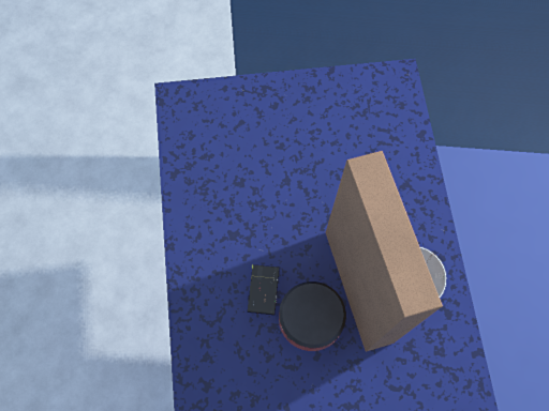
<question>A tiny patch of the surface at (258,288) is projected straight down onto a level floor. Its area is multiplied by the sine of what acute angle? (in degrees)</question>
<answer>90</answer>
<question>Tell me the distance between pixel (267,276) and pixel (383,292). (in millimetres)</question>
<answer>227</answer>
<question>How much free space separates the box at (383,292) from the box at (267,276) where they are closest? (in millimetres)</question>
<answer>76</answer>
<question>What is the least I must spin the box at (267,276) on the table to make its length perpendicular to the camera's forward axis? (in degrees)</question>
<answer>84</answer>
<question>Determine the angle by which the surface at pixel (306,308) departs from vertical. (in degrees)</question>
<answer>90</answer>
